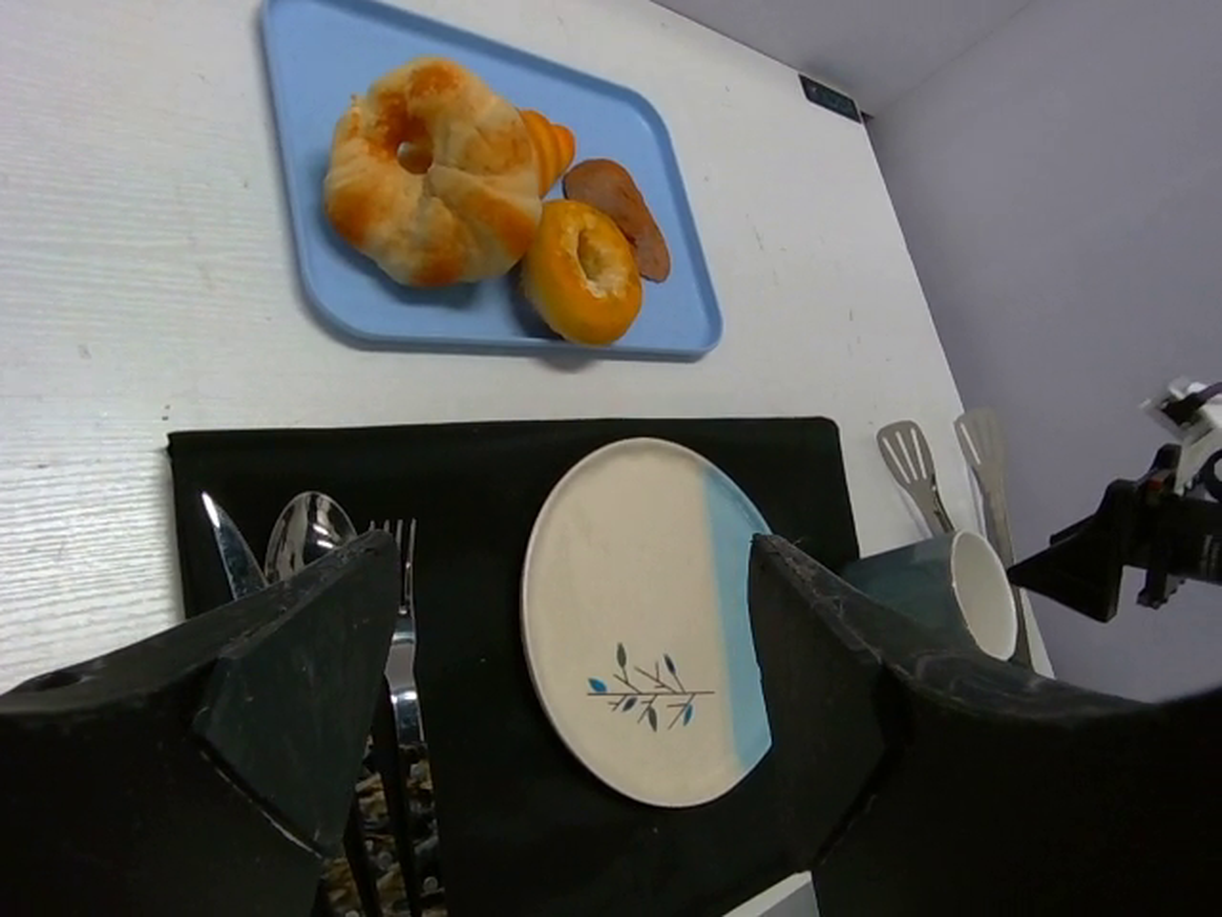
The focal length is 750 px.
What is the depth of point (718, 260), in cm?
60.3
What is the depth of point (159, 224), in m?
0.340
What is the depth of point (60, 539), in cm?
28.2
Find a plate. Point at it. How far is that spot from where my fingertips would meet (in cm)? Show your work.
Where the fingertips would meet: at (569, 550), depth ≈ 14.9 cm
Plate: at (634, 577), depth ≈ 43.4 cm
Forward = object depth - fingertip depth = 43.4 - 14.9 = 28.5 cm
Right of the fingertips ≈ 2.8 cm
Down from the fingertips ≈ 4.8 cm
Total distance = sqrt(forward^2 + right^2 + down^2) = sqrt(28.5^2 + 2.8^2 + 4.8^2) = 29.0 cm
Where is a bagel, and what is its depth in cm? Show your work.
Location: (430, 186)
Edges: (350, 109), (525, 249)
Apparent size = sqrt((525 - 350)^2 + (249 - 109)^2) = 224 px
Real size ≈ 10.8 cm
Depth = focal length * real size / apparent size = 750 * 10.8 / 224 = 36.2 cm
